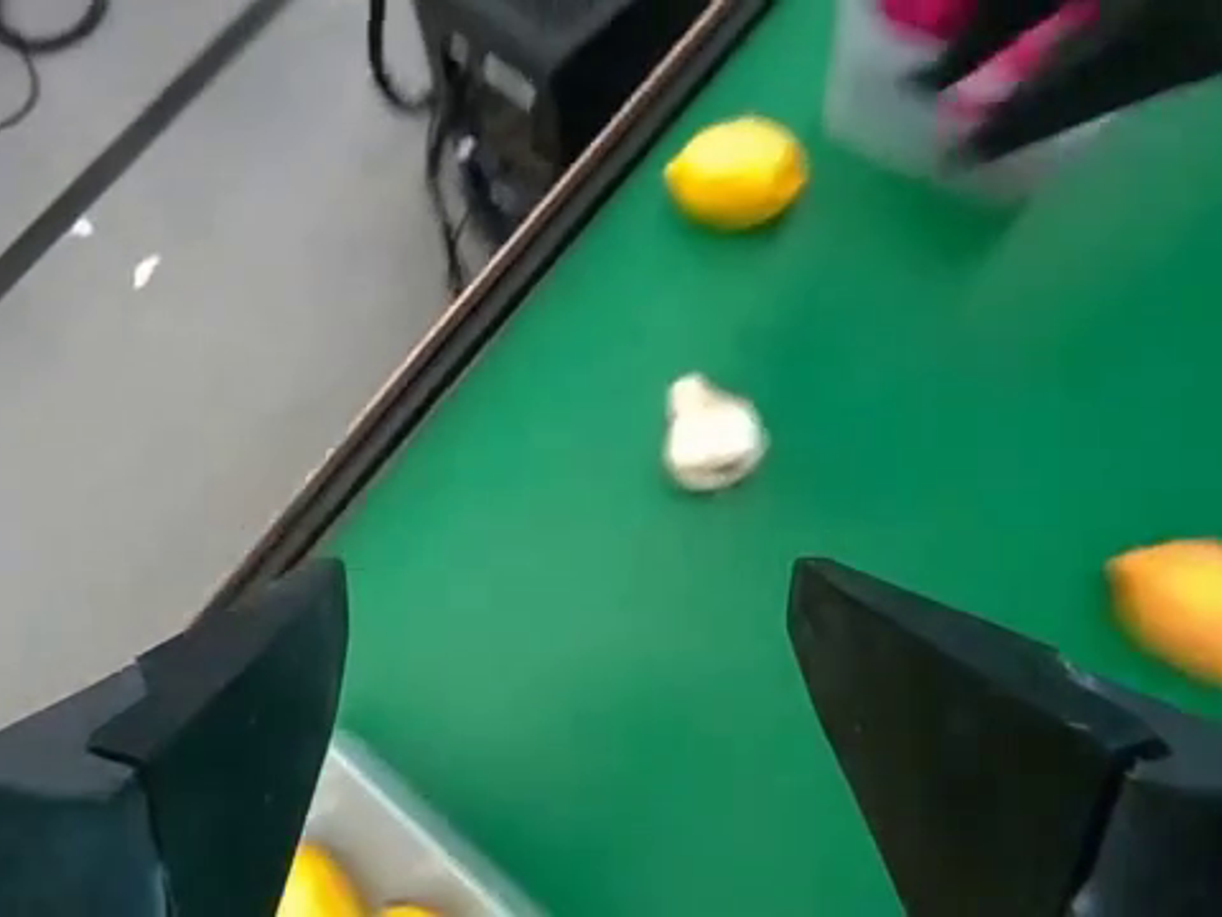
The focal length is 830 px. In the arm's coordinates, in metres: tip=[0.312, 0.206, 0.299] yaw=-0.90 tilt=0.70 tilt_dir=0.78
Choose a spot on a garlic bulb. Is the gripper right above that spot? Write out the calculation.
Garlic bulb: pixel (719, 434)
Going straight down, the gripper lands at: (580, 725)
Gap right in the image: about 0.070 m
Gap up in the image: about 0.128 m
Image right, in the arm's axes = (cos(yaw), sin(yaw)) = (cos(-0.90), sin(-0.90)) = (0.622, -0.783)
Image up, in the arm's axes = (-sin(yaw), cos(yaw)) = (0.783, 0.622)
Move = gap right * image right + gap up * image up = 0.070 * (0.622, -0.783) + 0.128 * (0.783, 0.622) = (0.144, 0.025) m
New position = tip + move = (0.312, 0.206) + (0.144, 0.025) = (0.456, 0.231) m
Length of the move = sqrt(0.144^2 + 0.025^2) = 0.146 m
Lined up (within 0.02 m)? 0.146 >= 0.02, so no
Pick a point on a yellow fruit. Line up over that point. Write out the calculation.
Yellow fruit: pixel (734, 177)
Going straight down, the gripper lands at: (580, 725)
Gap right in the image: about 0.092 m
Gap up in the image: about 0.274 m
Image right, in the arm's axes = (cos(yaw), sin(yaw)) = (cos(-0.90), sin(-0.90)) = (0.622, -0.783)
Image up, in the arm's axes = (-sin(yaw), cos(yaw)) = (0.783, 0.622)
Move = gap right * image right + gap up * image up = 0.092 * (0.622, -0.783) + 0.274 * (0.783, 0.622) = (0.272, 0.098) m
New position = tip + move = (0.312, 0.206) + (0.272, 0.098) = (0.584, 0.304) m
Length of the move = sqrt(0.272^2 + 0.098^2) = 0.289 m
Lined up before the move (within 0.02 m)? 0.289 >= 0.02, so no
